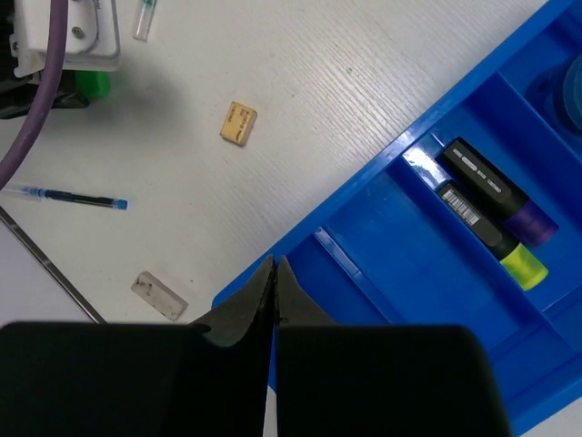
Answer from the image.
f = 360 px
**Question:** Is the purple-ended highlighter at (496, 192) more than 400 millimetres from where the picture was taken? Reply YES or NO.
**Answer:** NO

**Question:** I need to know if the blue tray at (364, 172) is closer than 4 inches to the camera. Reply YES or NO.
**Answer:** NO

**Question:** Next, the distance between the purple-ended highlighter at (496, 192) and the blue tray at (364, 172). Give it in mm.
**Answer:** The blue tray at (364, 172) lies at a distance from the purple-ended highlighter at (496, 192) of about 123 millimetres.

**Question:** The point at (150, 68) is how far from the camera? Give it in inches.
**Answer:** The point at (150, 68) is at a depth of 13.1 inches.

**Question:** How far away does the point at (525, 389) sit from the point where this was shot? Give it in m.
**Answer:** In camera coordinates, the point at (525, 389) has a depth of 0.241 metres.

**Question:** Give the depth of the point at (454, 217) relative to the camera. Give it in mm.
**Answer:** In camera coordinates, the point at (454, 217) has a depth of 248 millimetres.

